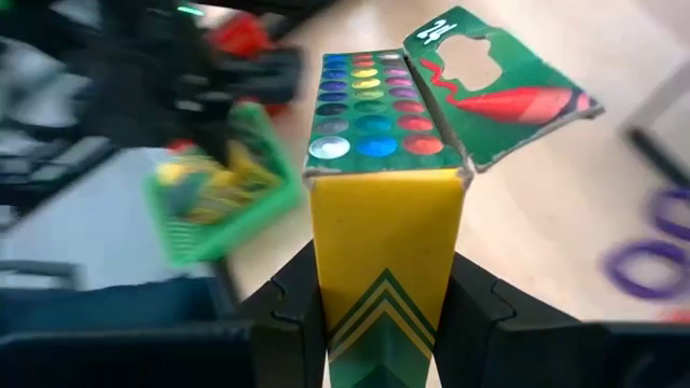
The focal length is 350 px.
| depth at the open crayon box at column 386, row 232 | 6.5cm. |
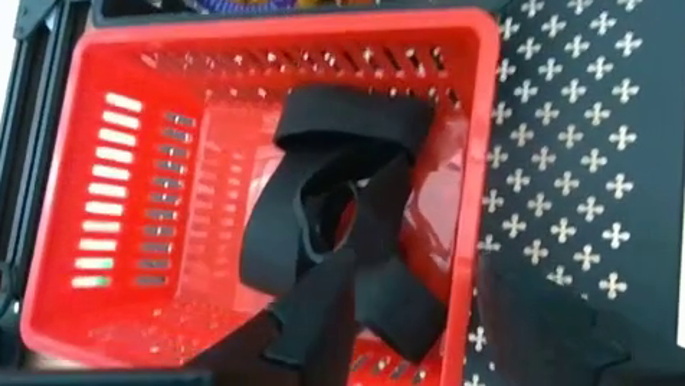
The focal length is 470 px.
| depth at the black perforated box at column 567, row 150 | 15.5cm. |
